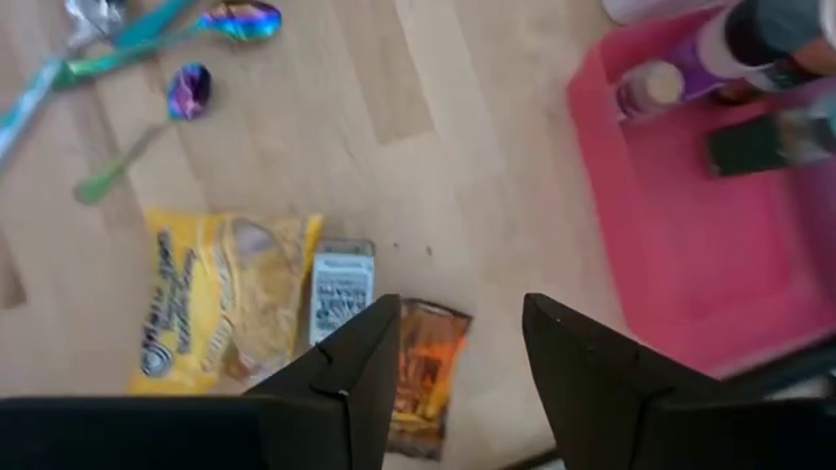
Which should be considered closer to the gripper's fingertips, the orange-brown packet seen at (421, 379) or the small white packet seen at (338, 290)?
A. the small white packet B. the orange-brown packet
A.
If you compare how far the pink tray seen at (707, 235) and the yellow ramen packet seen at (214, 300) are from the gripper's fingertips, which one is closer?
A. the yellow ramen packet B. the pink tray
A.
